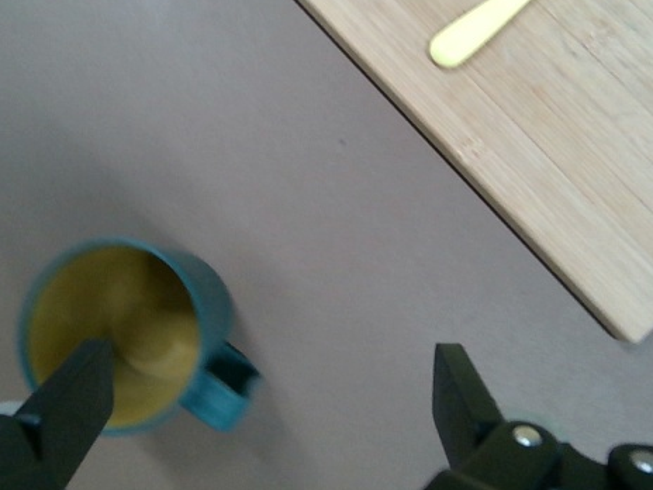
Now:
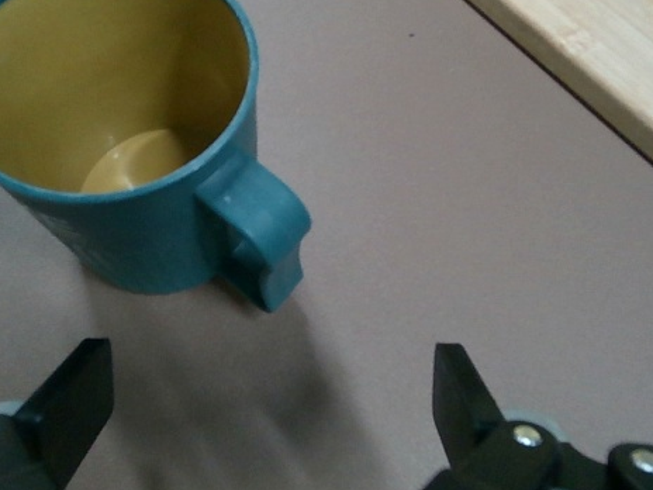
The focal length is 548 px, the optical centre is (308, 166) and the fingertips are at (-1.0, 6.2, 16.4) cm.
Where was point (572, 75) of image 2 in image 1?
[467, 177]
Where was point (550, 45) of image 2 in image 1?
[451, 154]
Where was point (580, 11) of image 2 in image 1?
[478, 118]
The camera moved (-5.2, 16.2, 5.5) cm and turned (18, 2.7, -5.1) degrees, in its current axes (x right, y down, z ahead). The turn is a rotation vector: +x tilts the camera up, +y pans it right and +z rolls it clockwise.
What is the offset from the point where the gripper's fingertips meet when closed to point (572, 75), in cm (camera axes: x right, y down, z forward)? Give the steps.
In image 1: (467, 177)
Lens distortion: small
With the camera's turn undone = (467, 177) rotated by (-18, -2.7, 5.1) degrees = (438, 369)
Parallax in y = 369 - 75 = 294 px
Pixels from centre = 369 - 166 = 203 px
Depth = (focal length * move down - pixels from centre * move ahead) / parallax = (548 * 16.2 - 203 * 5.5) / 294 = (8877.6 - 1116.5) / 294 = 7761.1 / 294 = 26.4 cm
Right of the camera = (x - centre x) * depth / focal length = (572 - 308) * 26.4 / 548 = 12.7 cm
Down from the camera = (y - centre y) * depth / focal length = (75 - 166) * 26.4 / 548 = -4.4 cm
Offset = (right, down, depth) - fingertips = (12.7, -4.4, 26.4) - (-1.0, 6.2, 16.4) = (13.7, -10.6, 10.0) cm
Would the fingertips close on that exact spot? no
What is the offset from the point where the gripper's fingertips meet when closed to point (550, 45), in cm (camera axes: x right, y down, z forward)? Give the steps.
In image 1: (451, 154)
Lens distortion: small
With the camera's turn undone = (451, 154) rotated by (-18, -2.7, 5.1) degrees = (422, 342)
Parallax in y = 342 - 45 = 297 px
Pixels from centre = 342 - 166 = 176 px
Depth = (focal length * move down - pixels from centre * move ahead) / parallax = (548 * 16.2 - 176 * 5.5) / 297 = (8877.6 - 968) / 297 = 7909.6 / 297 = 26.6 cm
Right of the camera ~ 11.9 cm
Down from the camera ~ -5.9 cm
Offset = (right, down, depth) - fingertips = (11.9, -5.9, 26.6) - (-1.0, 6.2, 16.4) = (12.9, -12.1, 10.2) cm
Would the fingertips close on that exact spot? no
